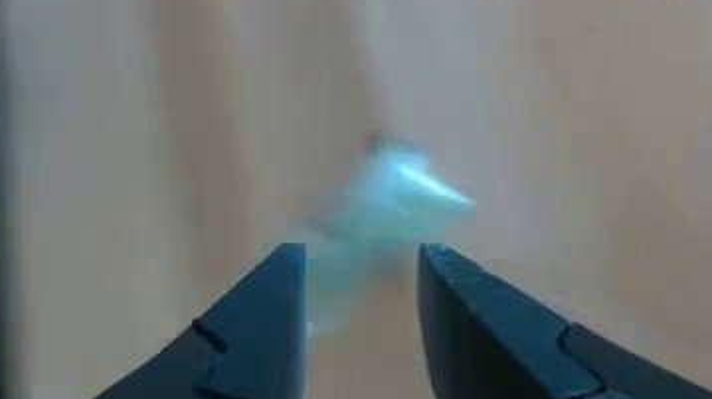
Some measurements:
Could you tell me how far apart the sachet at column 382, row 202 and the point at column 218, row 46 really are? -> 7.3 centimeters
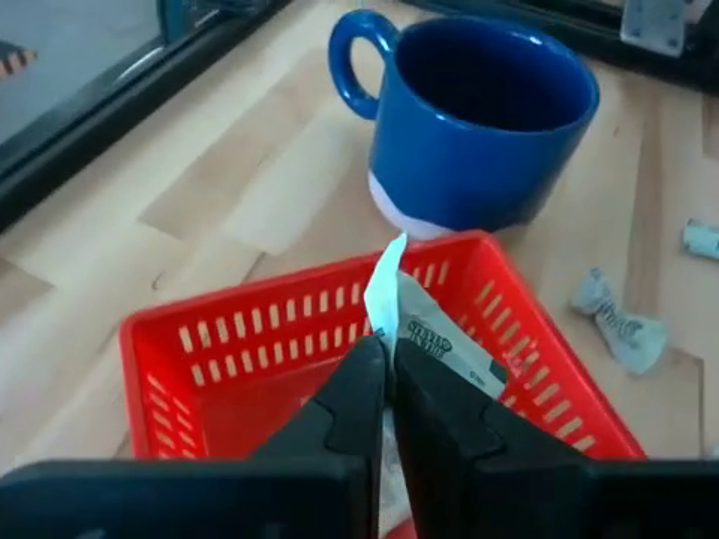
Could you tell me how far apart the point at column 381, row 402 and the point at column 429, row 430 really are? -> 0.9 centimeters
